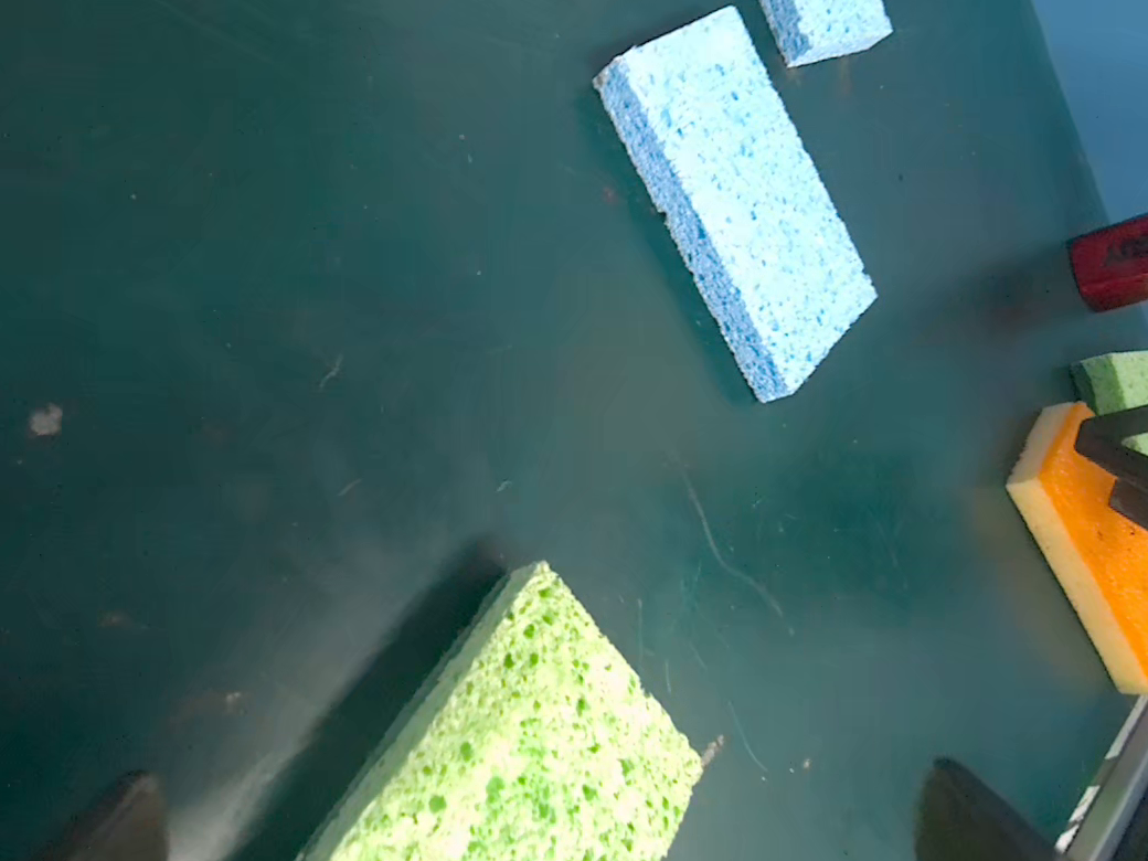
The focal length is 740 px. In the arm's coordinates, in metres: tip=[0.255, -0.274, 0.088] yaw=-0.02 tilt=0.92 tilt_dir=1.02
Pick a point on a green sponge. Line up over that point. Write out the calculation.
Green sponge: pixel (506, 796)
Where the gripper would land: (326, 721)
Error right in the picture ≈ 0.032 m
Error up in the picture ≈ -0.014 m
Picture right, in the arm's axes = (cos(yaw), sin(yaw)) = (cos(-0.02), sin(-0.02)) = (1.000, -0.020)
Picture up, in the arm's axes = (-sin(yaw), cos(yaw)) = (0.020, 1.000)
Move = error right · picture right + error up · picture up = 0.032 · (1.000, -0.020) + (-0.014) · (0.020, 1.000) = (0.032, -0.015) m
Goal = tip + move = (0.255, -0.274) + (0.032, -0.015) = (0.287, -0.289) m
Length of the move = √(0.032² + (-0.015)²) = 0.035 m
Lined up already (within 0.02 m)? 0.035 ≥ 0.02, so no
